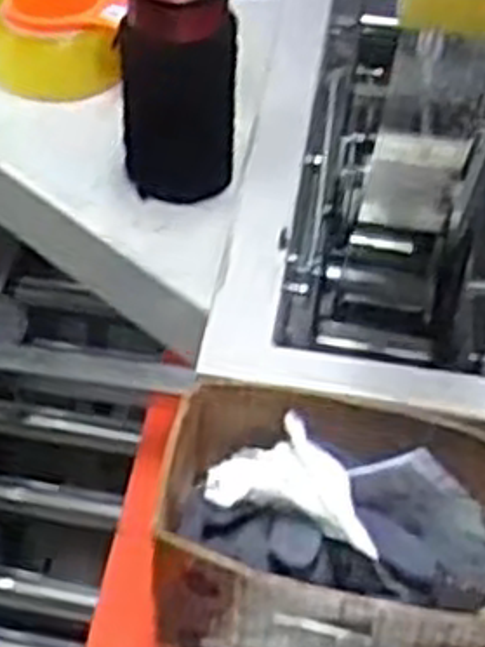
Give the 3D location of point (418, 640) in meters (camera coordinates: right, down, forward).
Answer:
(0.083, 0.152, 0.604)

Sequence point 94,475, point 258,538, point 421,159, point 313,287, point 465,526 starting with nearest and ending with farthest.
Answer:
point 258,538
point 465,526
point 313,287
point 421,159
point 94,475

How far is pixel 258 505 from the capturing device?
64.2 cm

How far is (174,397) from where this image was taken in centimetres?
79.7

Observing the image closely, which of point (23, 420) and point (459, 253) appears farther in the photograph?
point (23, 420)

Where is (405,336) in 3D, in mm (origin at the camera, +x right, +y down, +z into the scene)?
(111, 8, 834)

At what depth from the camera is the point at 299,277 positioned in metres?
0.789

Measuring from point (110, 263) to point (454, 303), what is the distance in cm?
23.3

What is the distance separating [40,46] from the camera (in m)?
0.900

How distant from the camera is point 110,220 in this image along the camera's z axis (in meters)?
0.822

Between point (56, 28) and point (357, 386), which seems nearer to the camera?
point (357, 386)

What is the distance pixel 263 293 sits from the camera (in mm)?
747

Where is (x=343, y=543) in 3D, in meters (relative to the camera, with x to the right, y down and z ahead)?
(0.050, 0.111, 0.631)

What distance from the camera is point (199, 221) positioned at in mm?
839

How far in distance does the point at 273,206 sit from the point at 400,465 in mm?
215

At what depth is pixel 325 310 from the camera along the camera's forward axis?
2.728 feet

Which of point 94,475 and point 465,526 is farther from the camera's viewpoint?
point 94,475

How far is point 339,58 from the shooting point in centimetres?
112.4

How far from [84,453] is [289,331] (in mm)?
223

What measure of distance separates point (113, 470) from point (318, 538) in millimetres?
362

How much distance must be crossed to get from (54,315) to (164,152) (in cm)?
26.3

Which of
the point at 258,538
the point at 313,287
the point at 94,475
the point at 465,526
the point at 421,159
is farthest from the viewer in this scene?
the point at 94,475

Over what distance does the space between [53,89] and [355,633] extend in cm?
51.8
